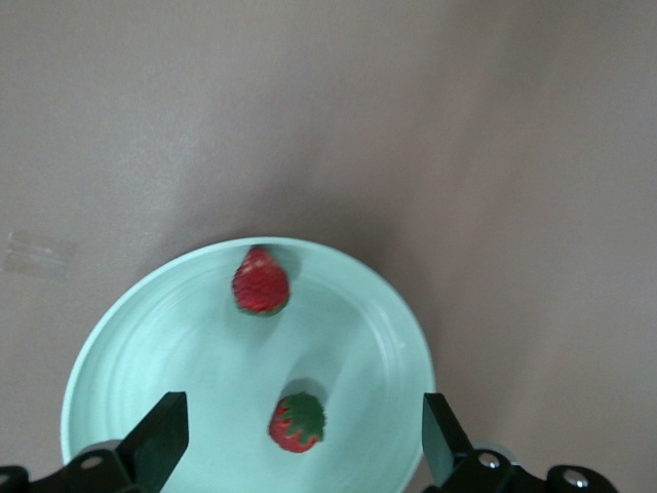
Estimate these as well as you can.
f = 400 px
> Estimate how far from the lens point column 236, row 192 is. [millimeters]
224
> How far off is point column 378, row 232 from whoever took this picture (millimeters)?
244
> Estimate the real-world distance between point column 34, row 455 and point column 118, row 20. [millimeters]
236
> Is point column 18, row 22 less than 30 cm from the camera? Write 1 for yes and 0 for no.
1
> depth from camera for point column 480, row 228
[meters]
0.260
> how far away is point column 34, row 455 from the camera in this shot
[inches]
8.5
